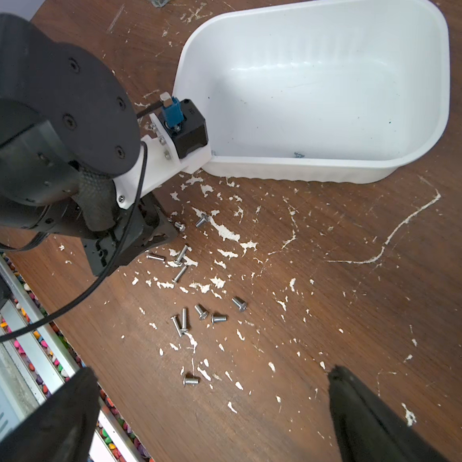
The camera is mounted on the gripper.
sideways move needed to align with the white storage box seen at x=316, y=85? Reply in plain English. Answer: Lining my fingers up with the white storage box seen at x=316, y=85 takes a sideways move of 120 mm to the right.
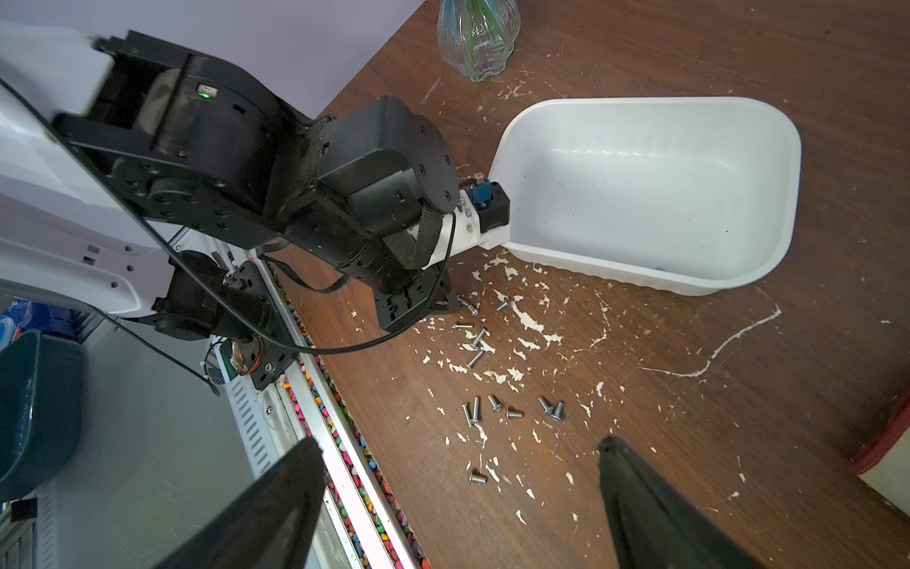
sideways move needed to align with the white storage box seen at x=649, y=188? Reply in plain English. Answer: Lining my fingers up with the white storage box seen at x=649, y=188 takes a sideways move of 201 mm to the right.
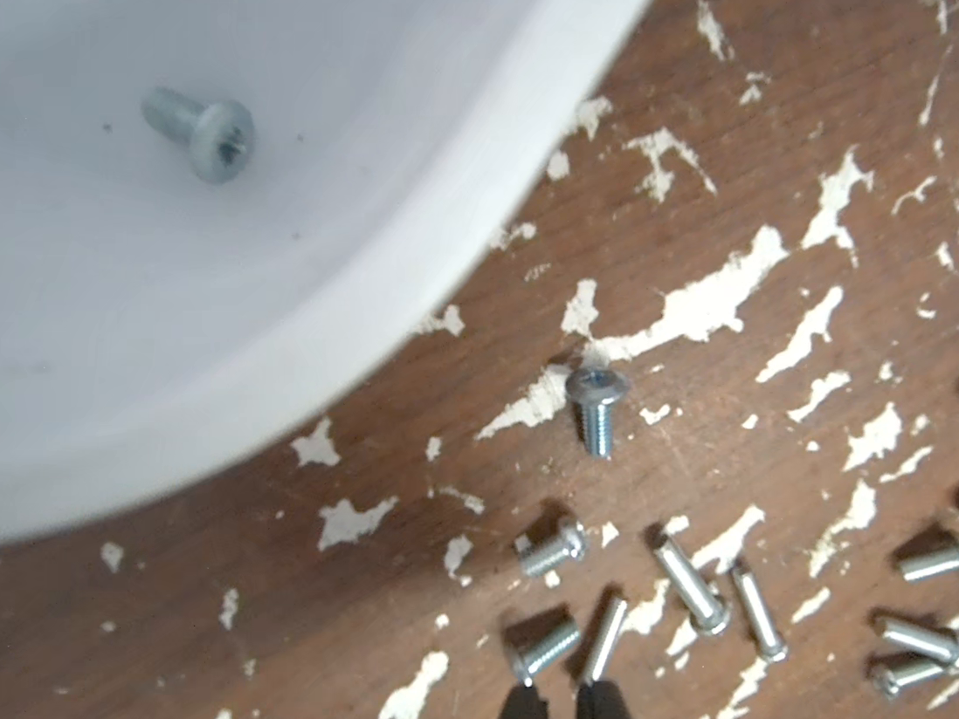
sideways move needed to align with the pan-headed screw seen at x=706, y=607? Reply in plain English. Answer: Lining my fingers up with the pan-headed screw seen at x=706, y=607 takes a sideways move of 32 mm to the right.
